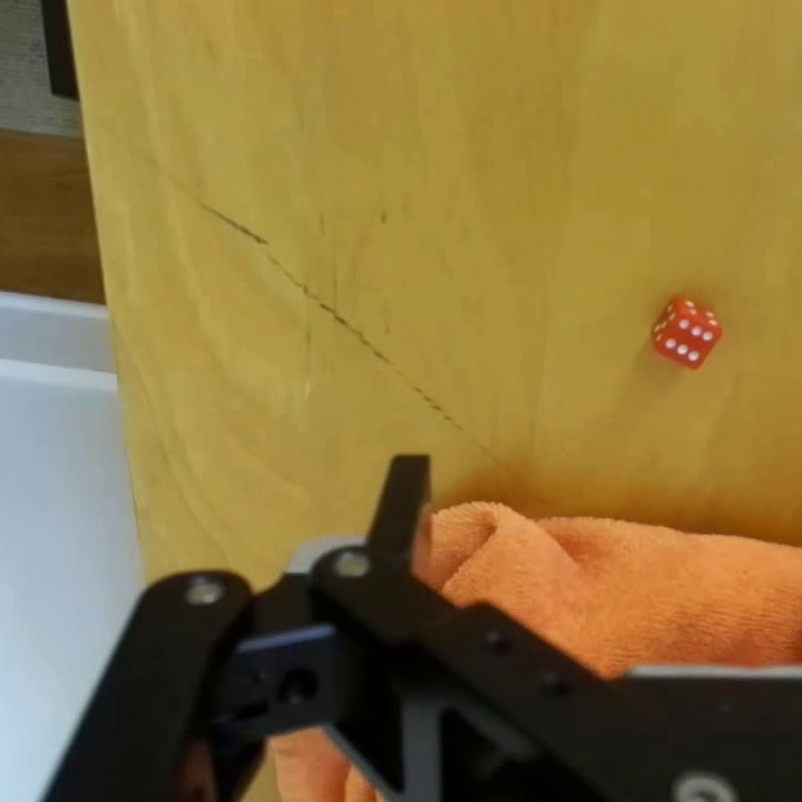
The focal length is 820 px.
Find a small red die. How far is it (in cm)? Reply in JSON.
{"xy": [685, 330], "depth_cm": 25.0}
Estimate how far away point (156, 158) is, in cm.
24.5
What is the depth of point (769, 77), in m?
0.223
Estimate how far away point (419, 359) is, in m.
0.269
